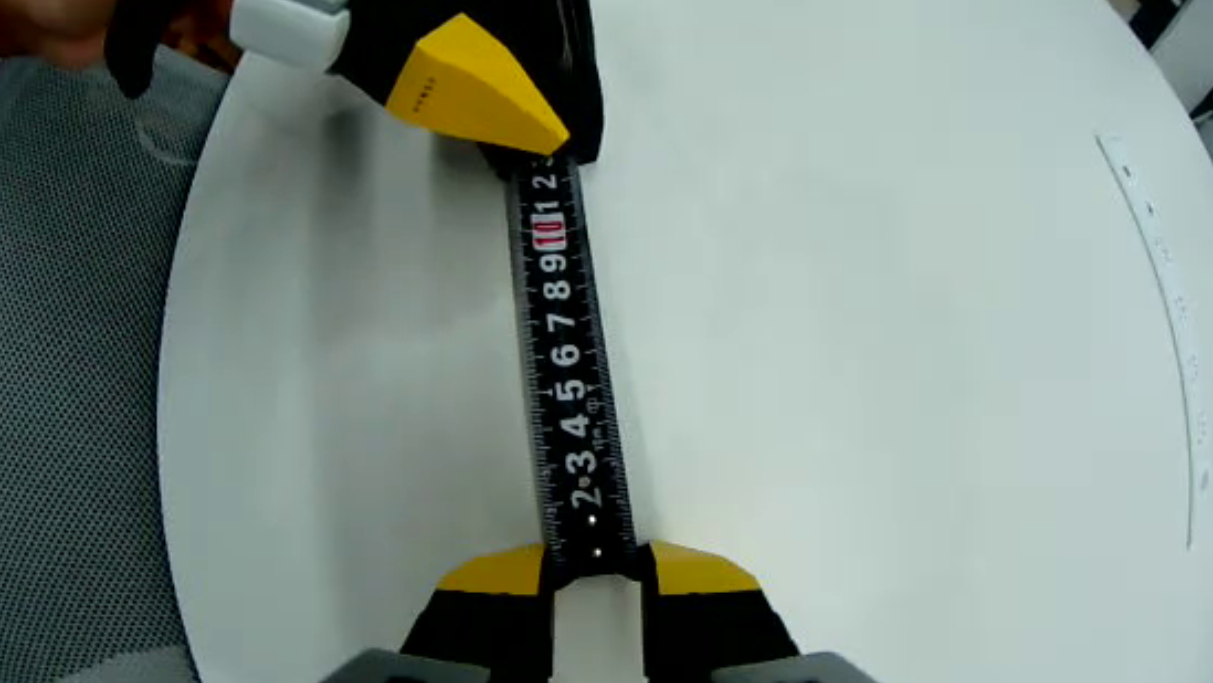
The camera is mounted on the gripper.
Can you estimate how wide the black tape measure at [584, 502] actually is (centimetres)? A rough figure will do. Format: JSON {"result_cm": 2}
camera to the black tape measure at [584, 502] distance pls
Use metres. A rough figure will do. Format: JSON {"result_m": 0.11}
